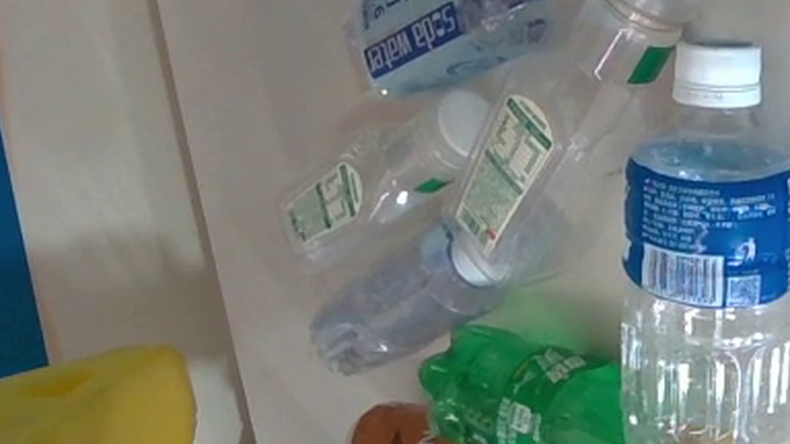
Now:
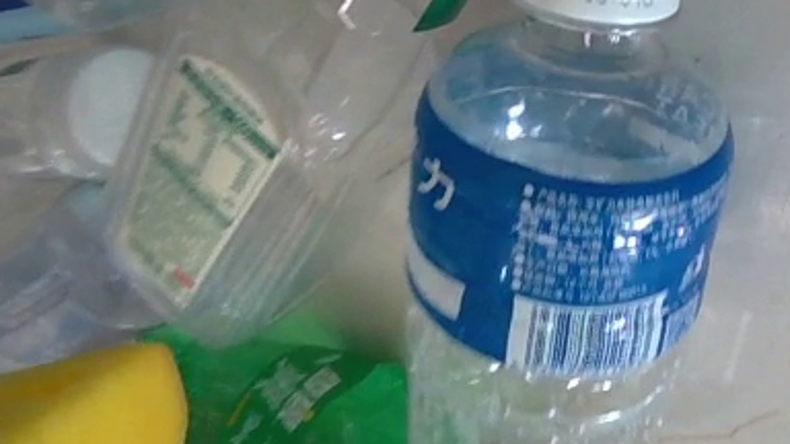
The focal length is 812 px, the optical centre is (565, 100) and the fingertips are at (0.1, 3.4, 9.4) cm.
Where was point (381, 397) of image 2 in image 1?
[610, 379]
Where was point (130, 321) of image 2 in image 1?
[455, 300]
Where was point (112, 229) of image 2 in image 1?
[453, 207]
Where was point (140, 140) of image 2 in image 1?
[480, 147]
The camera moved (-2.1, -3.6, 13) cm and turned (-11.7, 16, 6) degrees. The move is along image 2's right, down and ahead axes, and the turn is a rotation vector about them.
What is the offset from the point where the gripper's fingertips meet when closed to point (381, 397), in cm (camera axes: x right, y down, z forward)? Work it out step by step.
In image 1: (610, 379)
Lens distortion: small
With the camera's turn undone = (610, 379) rotated by (11.7, -16, -6) degrees = (403, 212)
Disparity in y = 212 - 397 = -185 px
Pixels from centre = 212 - 100 = 112 px
Depth = (focal length · move down - pixels from centre · move ahead) / disparity = (812 · (-3.6) - 112 · 13) / (-185) = (-2923.2 - 1456) / (-185) = -4379.2 / (-185) = 23.7 cm
Right of the camera = (x - centre x) · depth / focal length = (381 - 565) · 23.7 / 812 = -5.4 cm
Down from the camera = (y - centre y) · depth / focal length = (397 - 100) · 23.7 / 812 = 8.7 cm
Offset = (right, down, depth) - fingertips = (-5.4, 8.7, 23.7) - (0.1, 3.4, 9.4) = (-5.5, 5.3, 14.3) cm
If I closed now, would that point be between the fingertips? no
